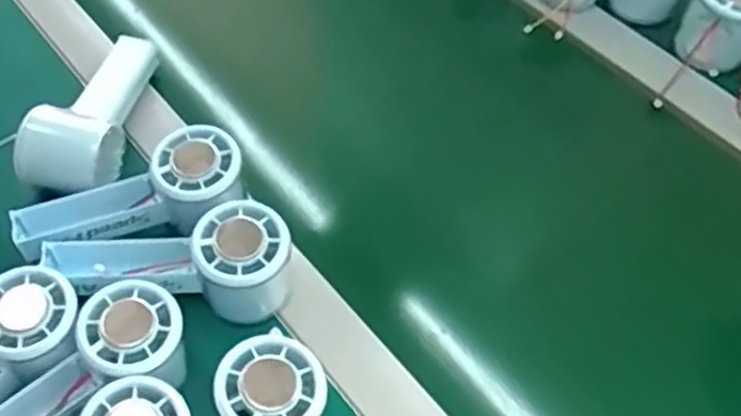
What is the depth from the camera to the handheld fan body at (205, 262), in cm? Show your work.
Edges: (41, 264), (277, 213)
Real size across the view ~ 14.6 cm
Size in pixels = sqrt((277 - 41)**2 + (264 - 213)**2) = 241 px
Focal length ~ 780 px
Depth = focal length * real size / size in pixels = 780 * 14.6 / 241 = 47.3 cm
